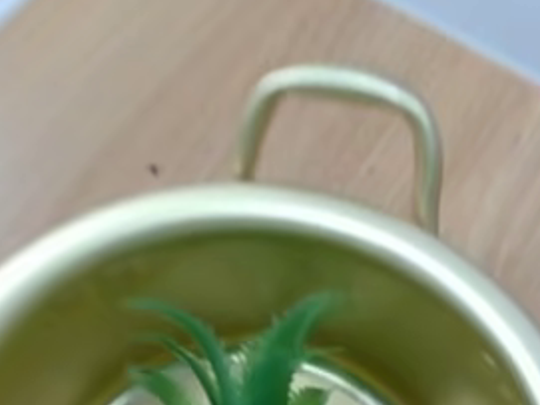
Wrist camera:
Q: which is deeper point column 206, row 112 or point column 317, row 312
A: I'd go with point column 206, row 112.
Q: Give the 3D distance separating point column 387, row 348 and point column 317, row 312. Measure in cm.
A: They're about 2.3 cm apart.
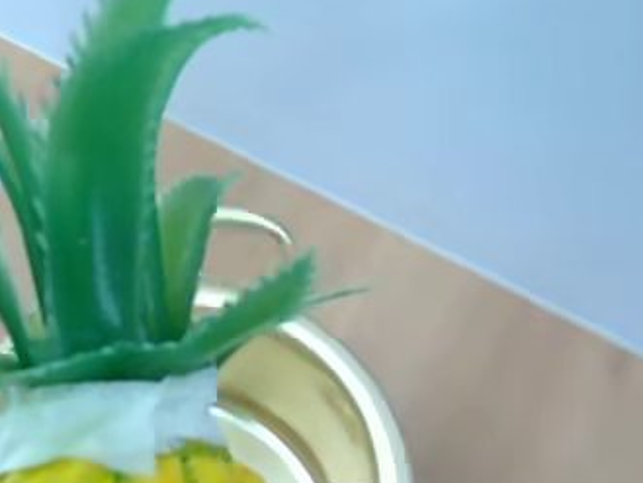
Q: which is deeper point column 427, row 356 or point column 63, row 442
A: I'd go with point column 427, row 356.
Q: Give the 3D distance separating point column 427, row 356 and point column 378, row 239. Measure in cm.
A: They're about 7.5 cm apart.
